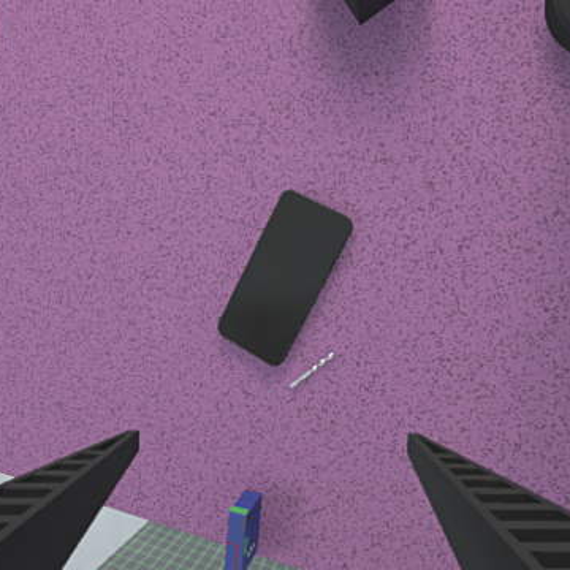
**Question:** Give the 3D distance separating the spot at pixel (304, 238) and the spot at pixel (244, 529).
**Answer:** Around 24.2 centimeters.

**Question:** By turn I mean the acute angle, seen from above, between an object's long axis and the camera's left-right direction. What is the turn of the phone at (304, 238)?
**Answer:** Around 62 deg.

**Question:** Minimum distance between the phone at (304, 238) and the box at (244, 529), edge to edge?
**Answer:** Around 11.5 centimeters.

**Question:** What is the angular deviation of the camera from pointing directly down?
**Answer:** Around 17 deg.

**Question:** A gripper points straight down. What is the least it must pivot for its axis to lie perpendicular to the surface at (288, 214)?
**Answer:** Around 0 deg.

